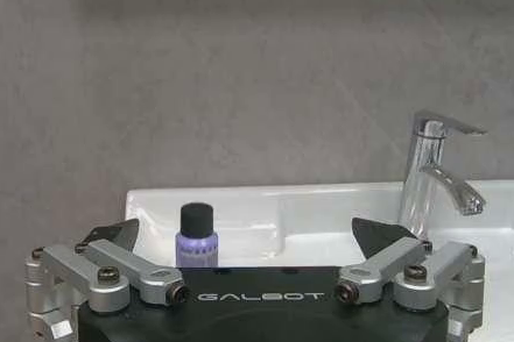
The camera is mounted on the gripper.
Measured across, the black cap seen at (x=195, y=214) comes to 1.3 inches.
From the black cap seen at (x=195, y=214) to the small purple bottle seen at (x=195, y=239) it is 1.0 inches.
The depth at the black cap seen at (x=195, y=214) is 18.2 inches.
